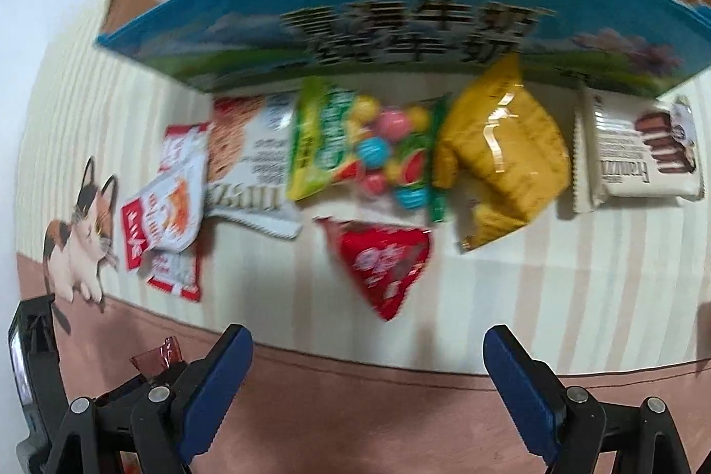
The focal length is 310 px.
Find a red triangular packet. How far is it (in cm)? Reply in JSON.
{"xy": [385, 265], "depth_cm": 16.2}
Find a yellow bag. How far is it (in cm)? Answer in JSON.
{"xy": [502, 155], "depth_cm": 13.1}
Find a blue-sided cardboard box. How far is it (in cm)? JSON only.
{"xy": [420, 33], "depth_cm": 12.8}
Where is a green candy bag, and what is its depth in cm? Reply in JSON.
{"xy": [364, 150], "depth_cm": 16.1}
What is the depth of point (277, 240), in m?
0.205
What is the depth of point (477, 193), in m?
0.155
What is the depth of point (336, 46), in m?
0.147
